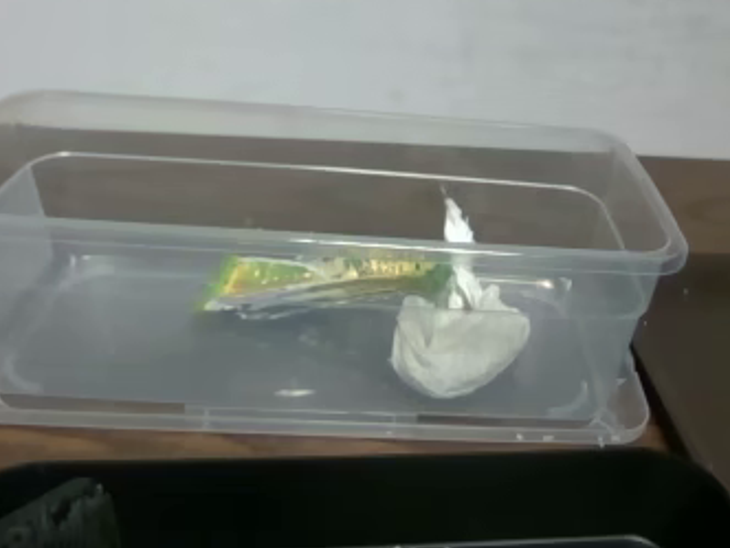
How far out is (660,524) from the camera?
0.894 feet

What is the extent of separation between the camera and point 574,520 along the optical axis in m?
0.28

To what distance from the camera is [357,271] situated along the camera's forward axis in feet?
0.91

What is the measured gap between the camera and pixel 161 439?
1.063 feet

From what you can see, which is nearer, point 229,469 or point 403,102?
point 229,469

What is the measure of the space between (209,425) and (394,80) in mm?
346

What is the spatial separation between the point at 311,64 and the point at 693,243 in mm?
320

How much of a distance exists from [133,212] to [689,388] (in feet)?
1.02

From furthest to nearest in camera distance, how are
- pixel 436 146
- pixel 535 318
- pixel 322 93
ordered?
pixel 322 93 > pixel 436 146 > pixel 535 318

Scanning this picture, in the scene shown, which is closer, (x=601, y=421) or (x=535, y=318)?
(x=535, y=318)

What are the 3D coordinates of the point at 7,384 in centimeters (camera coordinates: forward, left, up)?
(33.2, 15.7, -4.8)

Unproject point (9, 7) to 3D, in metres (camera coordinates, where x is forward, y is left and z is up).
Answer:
(0.555, 0.264, 0.199)

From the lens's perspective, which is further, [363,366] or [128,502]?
[363,366]

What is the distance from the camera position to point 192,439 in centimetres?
32.5

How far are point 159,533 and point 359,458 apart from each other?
7.8cm

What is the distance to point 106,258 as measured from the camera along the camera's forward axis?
281 mm

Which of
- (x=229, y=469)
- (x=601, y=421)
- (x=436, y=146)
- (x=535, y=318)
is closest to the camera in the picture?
(x=229, y=469)

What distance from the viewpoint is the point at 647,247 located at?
29.7 centimetres

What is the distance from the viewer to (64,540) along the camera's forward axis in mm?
91

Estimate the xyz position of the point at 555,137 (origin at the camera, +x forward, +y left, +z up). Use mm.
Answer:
(364, -99, 71)

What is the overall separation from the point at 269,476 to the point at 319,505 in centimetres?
2.2

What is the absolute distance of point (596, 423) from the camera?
33.0cm

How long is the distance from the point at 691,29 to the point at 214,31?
0.38 meters
